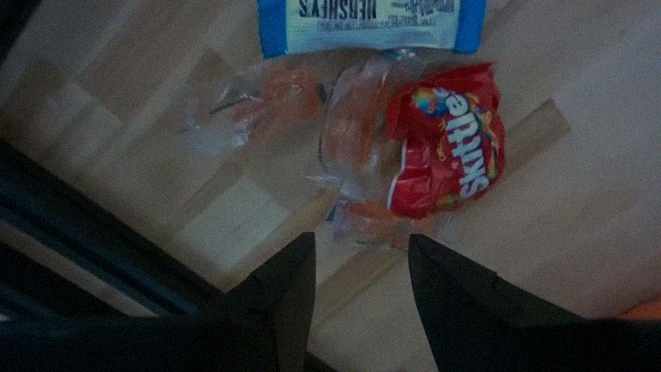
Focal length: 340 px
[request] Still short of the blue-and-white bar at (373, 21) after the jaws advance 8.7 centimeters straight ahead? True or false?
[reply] false
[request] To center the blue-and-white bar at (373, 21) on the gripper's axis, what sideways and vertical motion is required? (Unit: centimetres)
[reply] right: 0.5 centimeters and up: 7.3 centimeters
